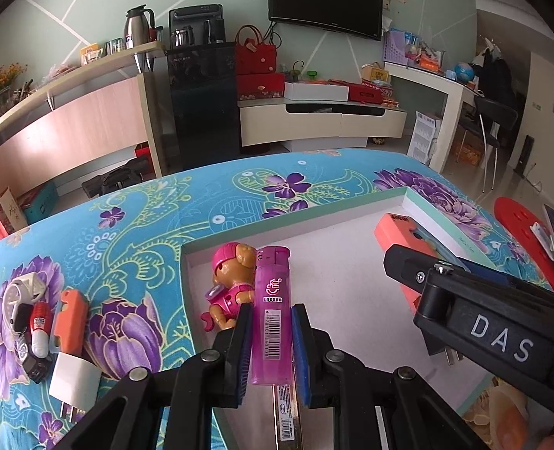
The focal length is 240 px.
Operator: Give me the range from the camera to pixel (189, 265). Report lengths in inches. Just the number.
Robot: 8.1
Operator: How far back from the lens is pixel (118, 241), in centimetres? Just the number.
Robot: 23.4
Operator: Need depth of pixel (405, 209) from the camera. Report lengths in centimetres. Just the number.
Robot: 29.3
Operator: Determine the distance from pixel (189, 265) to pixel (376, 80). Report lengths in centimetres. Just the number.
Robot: 199.1
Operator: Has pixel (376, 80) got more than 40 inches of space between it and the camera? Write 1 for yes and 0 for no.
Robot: 1
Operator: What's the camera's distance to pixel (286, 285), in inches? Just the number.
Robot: 4.9
